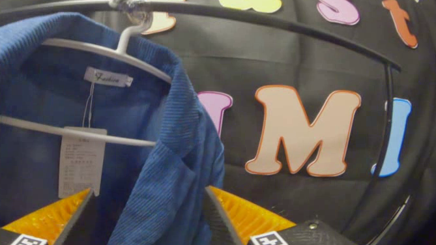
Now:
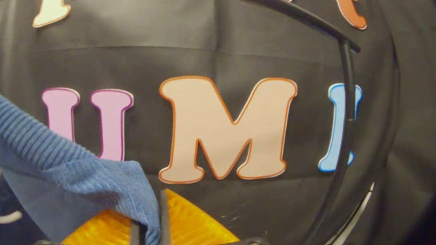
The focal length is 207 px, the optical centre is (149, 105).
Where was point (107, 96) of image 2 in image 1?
[210, 96]
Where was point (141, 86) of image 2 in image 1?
[239, 90]
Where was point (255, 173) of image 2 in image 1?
[321, 171]
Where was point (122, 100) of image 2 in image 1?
[223, 101]
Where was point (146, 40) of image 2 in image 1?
[244, 53]
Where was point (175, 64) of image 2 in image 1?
[267, 74]
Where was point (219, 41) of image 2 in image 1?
[302, 57]
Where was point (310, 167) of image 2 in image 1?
[364, 171]
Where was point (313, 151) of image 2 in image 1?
[368, 157]
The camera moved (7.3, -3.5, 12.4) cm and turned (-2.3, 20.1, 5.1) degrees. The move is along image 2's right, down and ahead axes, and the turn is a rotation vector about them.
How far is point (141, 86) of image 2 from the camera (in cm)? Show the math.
Same point in image 1: (239, 90)
Lens distortion: too large to triangulate
Estimated depth ≈ 51.3 cm
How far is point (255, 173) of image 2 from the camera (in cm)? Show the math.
Same point in image 1: (321, 171)
Lens distortion: too large to triangulate
Estimated depth ≈ 44.6 cm
